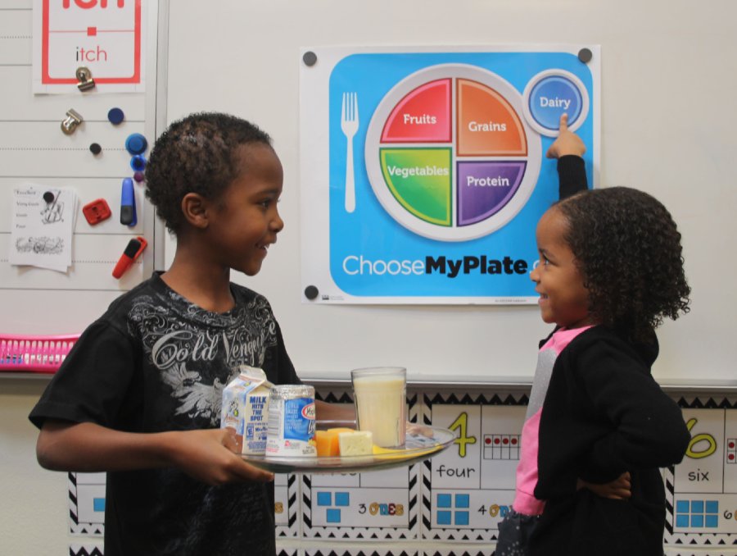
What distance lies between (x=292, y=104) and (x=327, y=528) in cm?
93

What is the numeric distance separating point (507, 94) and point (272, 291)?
0.66 meters

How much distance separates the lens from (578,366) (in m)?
0.93

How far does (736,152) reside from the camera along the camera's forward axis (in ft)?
4.68

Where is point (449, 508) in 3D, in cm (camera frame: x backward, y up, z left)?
(-144, -50, -18)

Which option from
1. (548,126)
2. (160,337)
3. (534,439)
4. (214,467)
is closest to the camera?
(214,467)

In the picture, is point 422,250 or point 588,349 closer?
point 588,349

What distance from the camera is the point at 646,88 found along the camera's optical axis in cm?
143

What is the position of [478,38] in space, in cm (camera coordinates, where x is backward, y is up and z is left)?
(-144, 51, -24)

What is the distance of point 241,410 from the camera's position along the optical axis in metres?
0.83

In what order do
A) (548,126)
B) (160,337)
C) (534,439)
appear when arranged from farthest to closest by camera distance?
(548,126) > (534,439) > (160,337)

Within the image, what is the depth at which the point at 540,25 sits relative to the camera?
1.43 meters

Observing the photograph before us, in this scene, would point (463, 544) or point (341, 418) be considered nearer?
point (341, 418)

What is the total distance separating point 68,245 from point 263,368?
753 millimetres

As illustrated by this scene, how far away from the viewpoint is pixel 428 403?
1.44 metres

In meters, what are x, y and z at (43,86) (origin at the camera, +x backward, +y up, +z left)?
(-1.50, 0.43, 0.73)

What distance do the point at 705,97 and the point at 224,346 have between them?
1155mm

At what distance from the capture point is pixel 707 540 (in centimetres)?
143

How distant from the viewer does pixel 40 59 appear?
1.49m

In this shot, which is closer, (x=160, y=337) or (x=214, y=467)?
(x=214, y=467)

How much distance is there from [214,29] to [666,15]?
972 mm

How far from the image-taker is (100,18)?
1481 millimetres

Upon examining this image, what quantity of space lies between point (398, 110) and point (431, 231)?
0.27m
